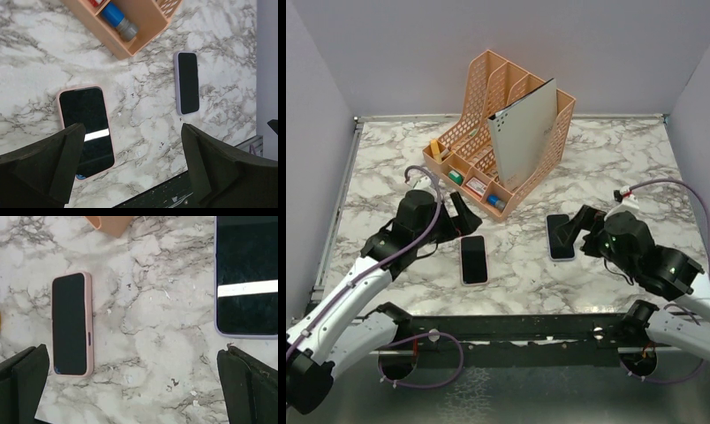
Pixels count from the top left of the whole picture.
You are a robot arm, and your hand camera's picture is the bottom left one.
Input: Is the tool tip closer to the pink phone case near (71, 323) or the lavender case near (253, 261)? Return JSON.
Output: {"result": "lavender case"}
